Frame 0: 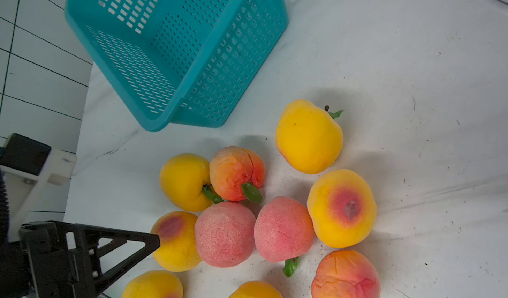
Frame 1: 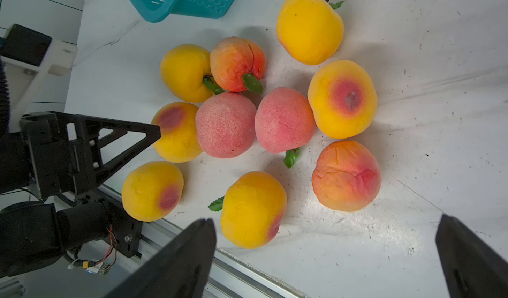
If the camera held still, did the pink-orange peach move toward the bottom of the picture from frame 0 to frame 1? no
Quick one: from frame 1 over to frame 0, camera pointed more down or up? up
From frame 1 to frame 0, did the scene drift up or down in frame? down
